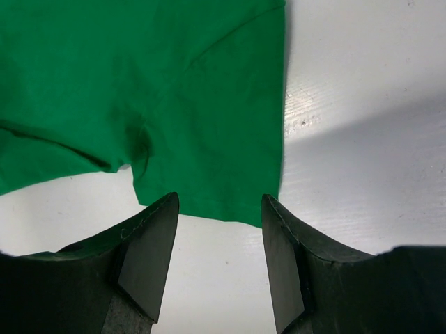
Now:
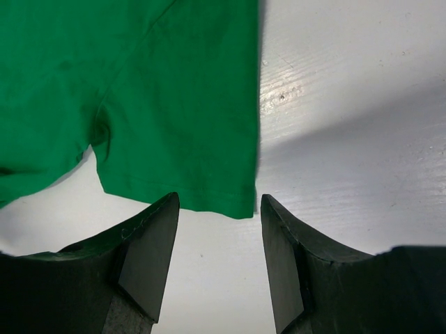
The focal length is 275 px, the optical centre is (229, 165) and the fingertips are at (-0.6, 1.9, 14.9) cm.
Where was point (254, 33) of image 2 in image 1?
[280, 70]
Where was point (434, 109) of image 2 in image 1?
[433, 134]
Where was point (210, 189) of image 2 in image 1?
[238, 201]
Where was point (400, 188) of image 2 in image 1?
[406, 201]
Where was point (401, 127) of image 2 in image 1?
[406, 149]
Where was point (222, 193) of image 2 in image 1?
[249, 205]
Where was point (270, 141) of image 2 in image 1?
[293, 159]
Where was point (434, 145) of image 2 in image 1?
[434, 165]
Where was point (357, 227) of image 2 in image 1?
[370, 236]
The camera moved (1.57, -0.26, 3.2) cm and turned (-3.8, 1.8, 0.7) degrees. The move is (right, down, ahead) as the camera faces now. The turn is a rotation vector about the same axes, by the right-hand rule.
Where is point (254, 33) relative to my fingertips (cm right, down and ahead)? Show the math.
In image 1: (280, 70)
Lens distortion: small
With the camera's turn undone = (280, 70) rotated by (3.8, -1.8, -0.7) degrees = (271, 49)
Disparity in x = 271 - 254 = 17 px
Pixels from centre = 271 - 229 = 42 px
Depth = (focal length · move right - pixels from centre · move ahead) / disparity = (275 · 1.57 - 42 · 3.2) / 17 = (431.75 - 134.4) / 17 = 297.35 / 17 = 17.5 cm
Right of the camera = (x - centre x) · depth / focal length = (254 - 229) · 17.5 / 275 = 1.6 cm
Down from the camera = (y - centre y) · depth / focal length = (33 - 165) · 17.5 / 275 = -8.4 cm
From the fingertips = (right, down, depth) - fingertips = (1.6, -8.4, 17.5) - (-0.6, 1.9, 14.9) = (2.2, -10.3, 2.6) cm
Between the fingers? no
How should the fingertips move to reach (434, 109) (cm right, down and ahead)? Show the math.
In image 1: (433, 134)
Lens distortion: small
With the camera's turn undone = (433, 134) rotated by (3.8, -1.8, -0.7) degrees = (421, 114)
Disparity in x = 421 - 434 = -13 px
Pixels from centre = 421 - 229 = 192 px
Depth = (focal length · move right - pixels from centre · move ahead) / disparity = (275 · 1.57 - 192 · 3.2) / (-13) = (431.75 - 614.4) / (-13) = -182.65 / (-13) = 14.1 cm
Right of the camera ≈ 10.7 cm
Down from the camera ≈ -2.9 cm
From the fingertips = (right, down, depth) - fingertips = (10.7, -2.9, 14.1) - (-0.6, 1.9, 14.9) = (11.3, -4.8, -0.8) cm
Between the fingers? no
